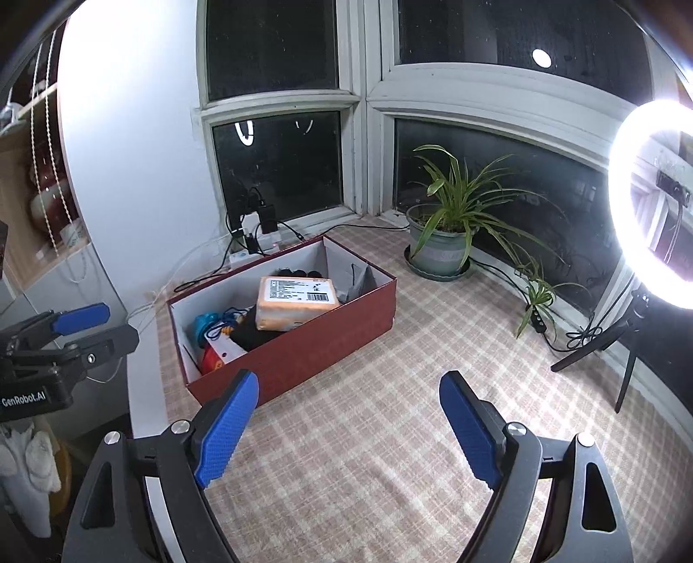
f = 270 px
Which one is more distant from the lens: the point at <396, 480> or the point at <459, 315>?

the point at <459, 315>

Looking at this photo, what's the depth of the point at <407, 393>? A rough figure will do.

14in

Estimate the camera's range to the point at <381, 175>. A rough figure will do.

28in

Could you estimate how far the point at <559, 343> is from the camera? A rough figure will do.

15in

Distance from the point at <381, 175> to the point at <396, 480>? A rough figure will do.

29in

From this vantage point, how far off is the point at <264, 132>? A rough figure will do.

21in

